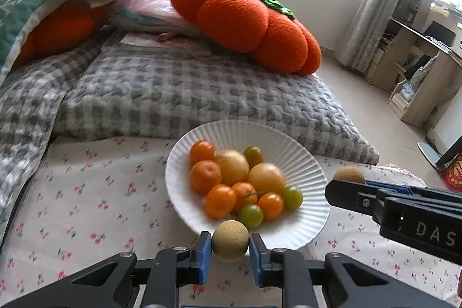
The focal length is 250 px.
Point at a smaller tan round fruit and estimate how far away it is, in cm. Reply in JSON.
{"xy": [230, 236], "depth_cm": 14.0}
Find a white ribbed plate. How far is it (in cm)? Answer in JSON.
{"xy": [291, 230], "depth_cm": 28.0}
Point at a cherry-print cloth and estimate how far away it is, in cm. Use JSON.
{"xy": [96, 200], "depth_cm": 28.2}
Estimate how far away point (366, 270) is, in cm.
7.7
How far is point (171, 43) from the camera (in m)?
0.439
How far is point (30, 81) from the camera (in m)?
0.286
